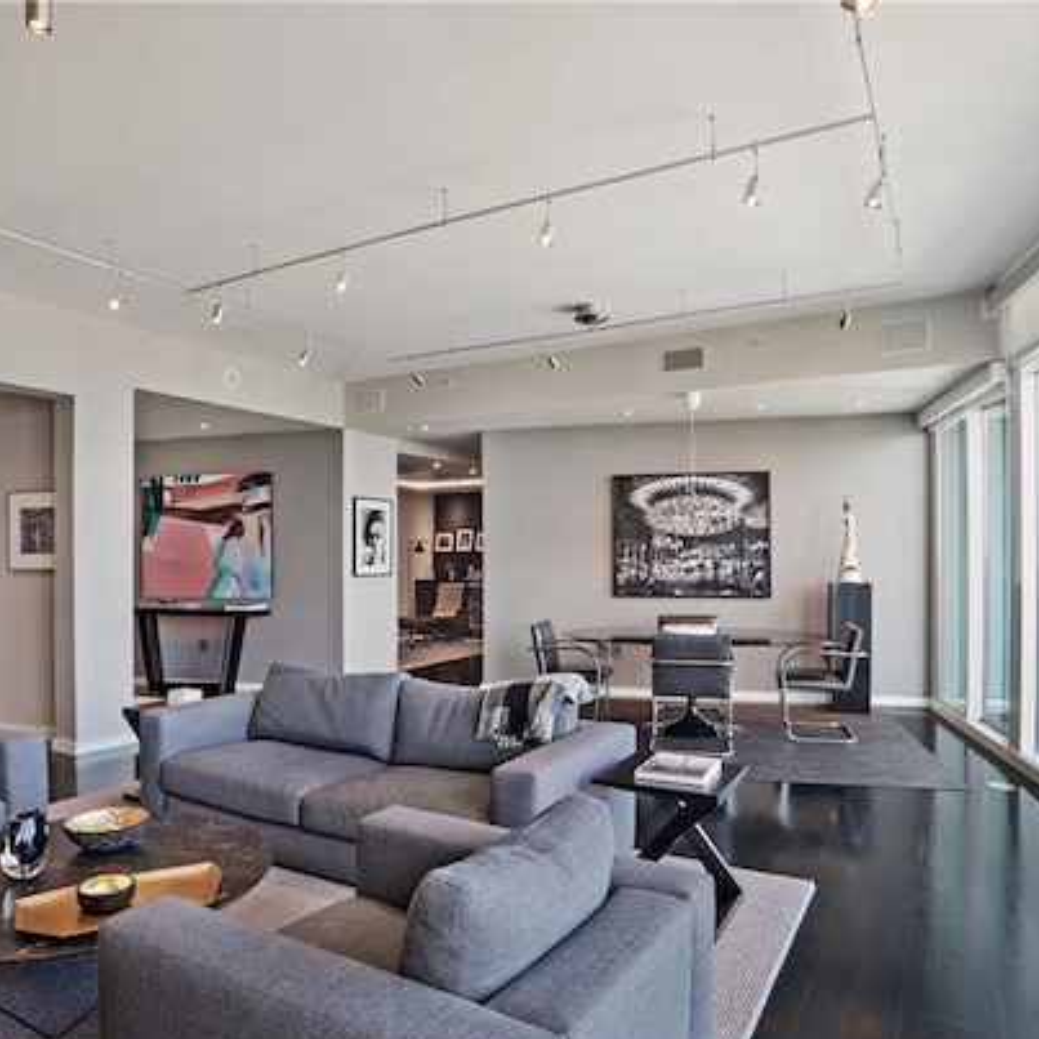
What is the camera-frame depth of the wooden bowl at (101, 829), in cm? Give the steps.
Opposite edges: (62, 830), (151, 817)
Actual size across the view ≈ 31.1 cm
Apparent size = √((151 − 62)² + (830 − 817)²) = 90 px
Focal length ≈ 830 px
Distance from the camera = focal length × actual size / apparent size = 830 × 31.1 / 90 = 286.8 cm
